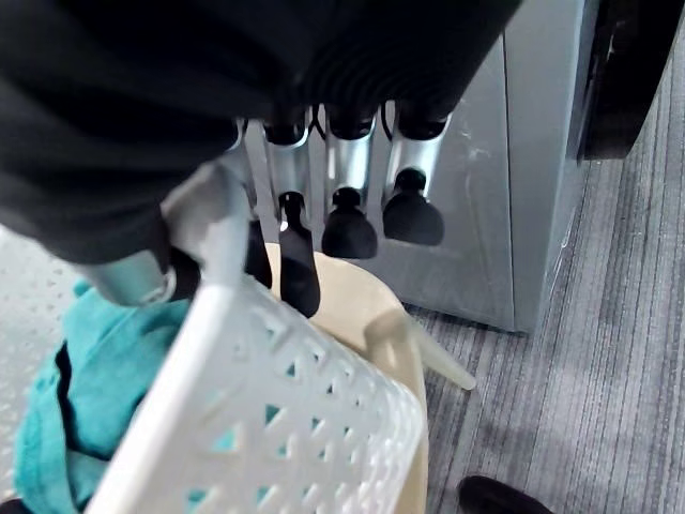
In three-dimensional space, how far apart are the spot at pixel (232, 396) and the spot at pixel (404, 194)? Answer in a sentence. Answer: As the crow flies, the spot at pixel (232, 396) to the spot at pixel (404, 194) is 3.2 in.
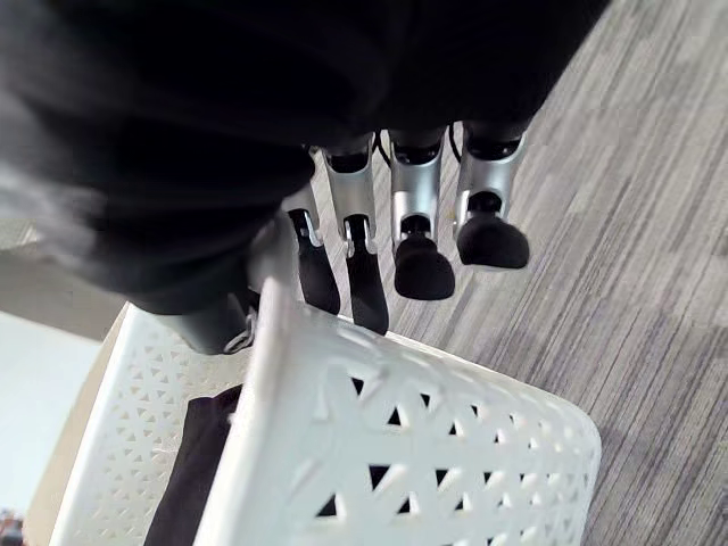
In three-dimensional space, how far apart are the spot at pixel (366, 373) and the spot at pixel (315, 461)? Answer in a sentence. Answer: As the crow flies, the spot at pixel (366, 373) to the spot at pixel (315, 461) is 0.9 in.
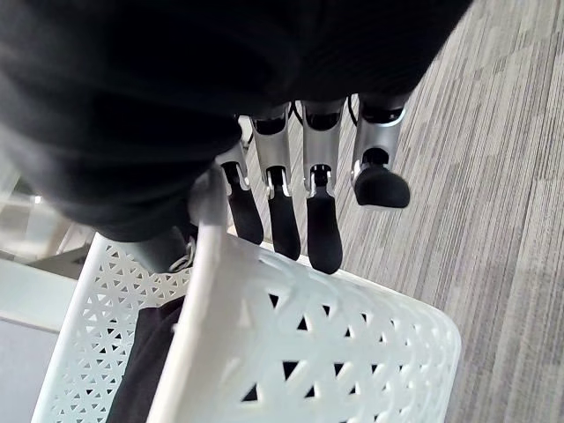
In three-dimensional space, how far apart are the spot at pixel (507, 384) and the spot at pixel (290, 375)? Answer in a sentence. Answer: As the crow flies, the spot at pixel (507, 384) to the spot at pixel (290, 375) is 16.9 in.
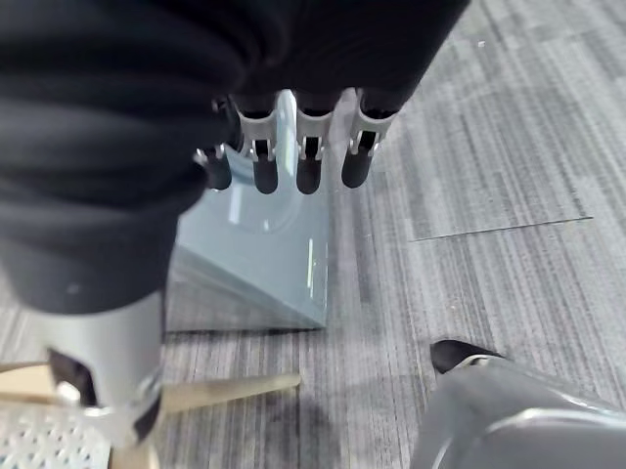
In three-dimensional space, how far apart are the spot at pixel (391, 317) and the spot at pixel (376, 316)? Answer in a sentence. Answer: As the crow flies, the spot at pixel (391, 317) to the spot at pixel (376, 316) is 1.1 in.
